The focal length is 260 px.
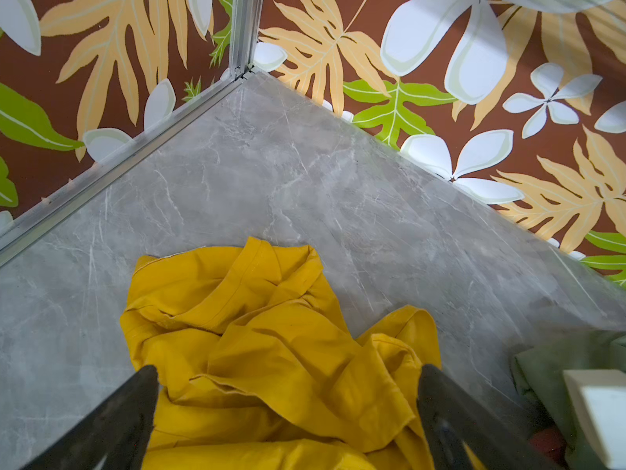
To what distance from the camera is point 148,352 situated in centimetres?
20.2

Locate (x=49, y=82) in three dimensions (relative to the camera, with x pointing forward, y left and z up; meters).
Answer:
(0.236, 0.264, 0.142)

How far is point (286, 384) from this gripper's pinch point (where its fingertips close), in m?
0.107

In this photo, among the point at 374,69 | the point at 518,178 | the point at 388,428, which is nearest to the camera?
the point at 388,428

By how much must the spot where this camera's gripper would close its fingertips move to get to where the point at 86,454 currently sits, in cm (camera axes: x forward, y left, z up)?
(-3.7, 4.3, 0.2)

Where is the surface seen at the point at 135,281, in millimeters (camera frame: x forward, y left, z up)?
(234, 168, -41)

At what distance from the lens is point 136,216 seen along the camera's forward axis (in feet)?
0.921

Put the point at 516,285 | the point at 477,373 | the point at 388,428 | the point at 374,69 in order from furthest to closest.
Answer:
the point at 374,69
the point at 516,285
the point at 477,373
the point at 388,428

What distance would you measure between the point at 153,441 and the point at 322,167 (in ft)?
1.196

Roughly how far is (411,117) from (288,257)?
362 millimetres

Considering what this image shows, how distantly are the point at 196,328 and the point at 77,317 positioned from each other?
11.1 cm

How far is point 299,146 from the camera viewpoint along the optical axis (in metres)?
0.428

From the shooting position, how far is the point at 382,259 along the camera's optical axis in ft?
1.221

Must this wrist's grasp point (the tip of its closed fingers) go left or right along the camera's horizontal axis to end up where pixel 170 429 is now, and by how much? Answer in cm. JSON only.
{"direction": "left", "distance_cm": 8.9}

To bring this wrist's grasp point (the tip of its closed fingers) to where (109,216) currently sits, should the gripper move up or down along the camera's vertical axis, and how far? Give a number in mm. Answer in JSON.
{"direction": "up", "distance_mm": 70}

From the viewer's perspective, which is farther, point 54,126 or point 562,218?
point 562,218

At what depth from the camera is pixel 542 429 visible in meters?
0.316

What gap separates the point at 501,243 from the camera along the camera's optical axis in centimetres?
47.8

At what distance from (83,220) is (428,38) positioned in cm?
51.8

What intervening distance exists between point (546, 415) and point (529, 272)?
203 millimetres

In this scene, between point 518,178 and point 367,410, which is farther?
point 518,178

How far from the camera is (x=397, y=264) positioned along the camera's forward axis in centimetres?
37.6

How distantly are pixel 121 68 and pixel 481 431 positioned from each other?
0.434 m

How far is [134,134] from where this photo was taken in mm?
374

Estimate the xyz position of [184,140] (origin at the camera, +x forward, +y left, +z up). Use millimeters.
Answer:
(355, 183, 126)

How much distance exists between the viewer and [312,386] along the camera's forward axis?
203mm
